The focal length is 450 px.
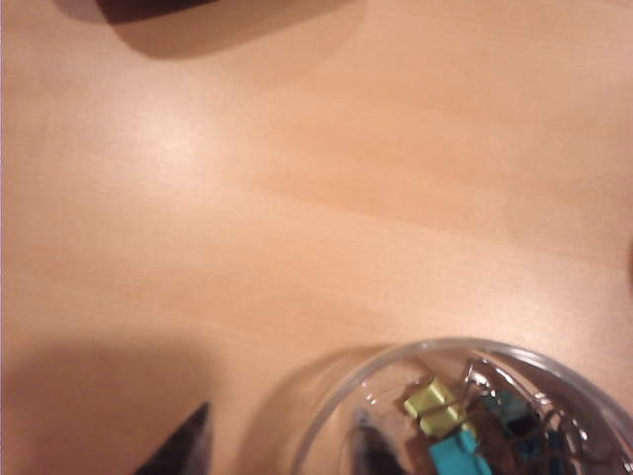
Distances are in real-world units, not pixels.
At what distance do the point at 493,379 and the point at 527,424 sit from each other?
1.8 centimetres

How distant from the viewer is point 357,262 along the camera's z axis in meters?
0.183

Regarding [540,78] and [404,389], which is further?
[540,78]

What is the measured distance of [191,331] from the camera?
0.180 meters

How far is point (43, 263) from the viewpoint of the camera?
190 mm

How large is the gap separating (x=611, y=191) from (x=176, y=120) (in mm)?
188

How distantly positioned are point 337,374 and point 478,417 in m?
0.053

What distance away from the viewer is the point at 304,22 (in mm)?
211

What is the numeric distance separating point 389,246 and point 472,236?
0.112ft

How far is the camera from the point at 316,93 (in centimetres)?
20.2

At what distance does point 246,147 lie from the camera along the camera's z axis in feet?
0.650

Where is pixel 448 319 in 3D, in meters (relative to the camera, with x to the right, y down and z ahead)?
(0.048, 0.032, 0.176)

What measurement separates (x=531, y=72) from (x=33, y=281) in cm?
23.2

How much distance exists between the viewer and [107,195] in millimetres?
196

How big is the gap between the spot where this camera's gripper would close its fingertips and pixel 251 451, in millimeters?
87

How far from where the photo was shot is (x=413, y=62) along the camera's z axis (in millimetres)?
203

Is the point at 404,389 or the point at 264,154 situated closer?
the point at 404,389

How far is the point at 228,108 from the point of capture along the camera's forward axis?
0.666ft

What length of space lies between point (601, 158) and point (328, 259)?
0.121 m

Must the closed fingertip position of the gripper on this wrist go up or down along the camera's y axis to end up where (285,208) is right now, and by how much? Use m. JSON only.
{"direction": "up", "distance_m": 0.051}

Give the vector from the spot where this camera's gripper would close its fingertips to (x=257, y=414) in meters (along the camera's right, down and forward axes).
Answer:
(-0.016, 0.029, 0.077)

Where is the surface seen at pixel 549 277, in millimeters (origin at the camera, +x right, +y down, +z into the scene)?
(89, 15, 178)

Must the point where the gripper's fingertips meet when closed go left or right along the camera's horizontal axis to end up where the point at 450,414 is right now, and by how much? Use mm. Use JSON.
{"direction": "right", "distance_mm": 55}

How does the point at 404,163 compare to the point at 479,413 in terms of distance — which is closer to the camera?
the point at 479,413

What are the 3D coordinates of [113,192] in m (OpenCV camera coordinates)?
(-0.092, -0.020, 0.196)
